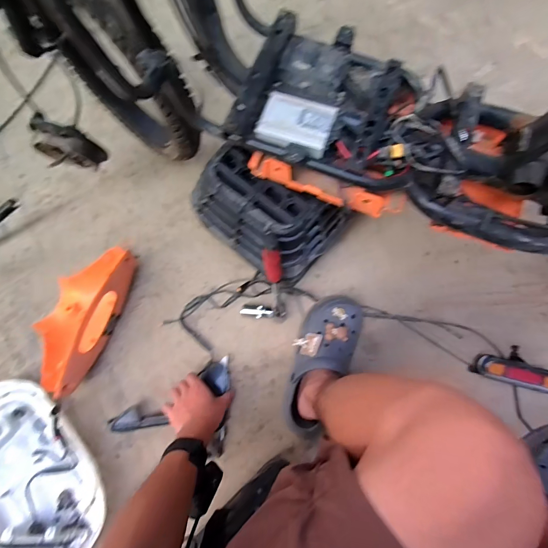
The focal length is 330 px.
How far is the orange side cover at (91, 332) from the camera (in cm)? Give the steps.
Opposite edges: (121, 247), (42, 387)
Physical size across the view ≈ 32.1 cm
Size in pixels = √((121 − 42)² + (387 − 247)²) = 161 px
Depth = focal length × physical size ÷ size in pixels = 330 × 32.1 ÷ 161 = 65.8 cm
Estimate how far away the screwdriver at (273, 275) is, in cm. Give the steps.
Opposite edges: (267, 232), (279, 319)
Physical size across the view ≈ 15.8 cm
Size in pixels = √((279 − 267)² + (319 − 232)²) = 88 px
Depth = focal length × physical size ÷ size in pixels = 330 × 15.8 ÷ 88 = 59.2 cm
